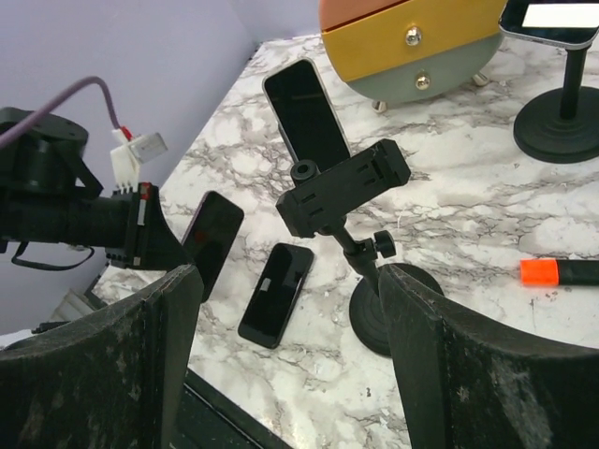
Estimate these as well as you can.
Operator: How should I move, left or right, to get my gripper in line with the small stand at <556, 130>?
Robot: Right, that's it.
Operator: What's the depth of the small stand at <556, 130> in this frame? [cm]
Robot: Maybe 43.2 cm.
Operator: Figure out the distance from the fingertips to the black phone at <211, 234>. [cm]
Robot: Approximately 37.3 cm.
